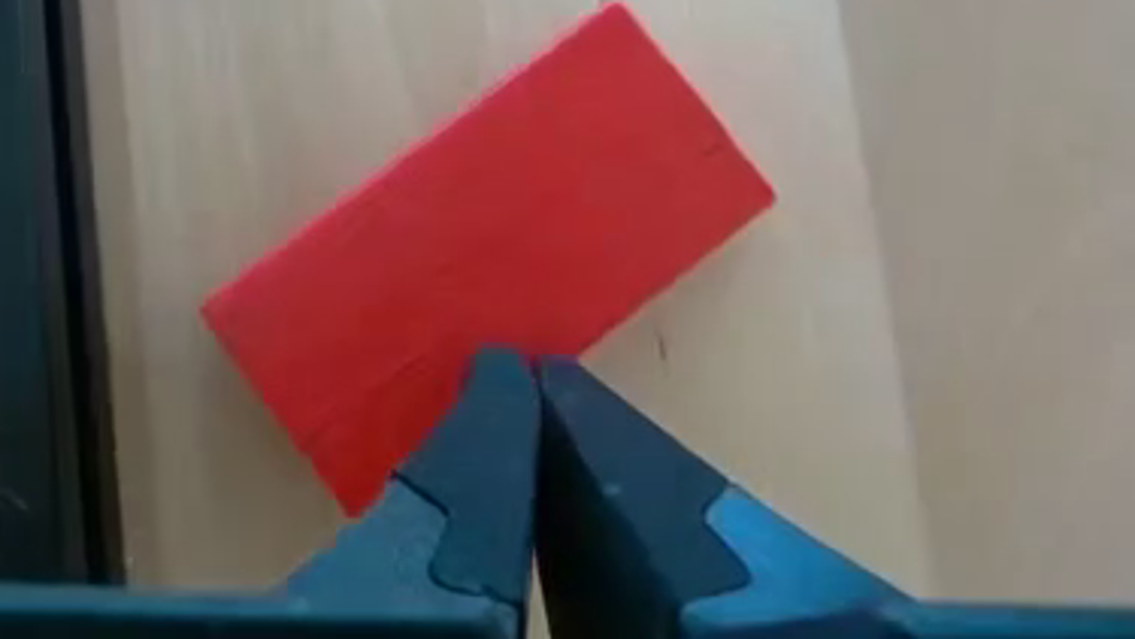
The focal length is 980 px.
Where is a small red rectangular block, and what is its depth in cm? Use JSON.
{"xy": [531, 222], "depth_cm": 10.3}
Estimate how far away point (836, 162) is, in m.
0.116
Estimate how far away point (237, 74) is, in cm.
11.4
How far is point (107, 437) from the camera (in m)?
0.111
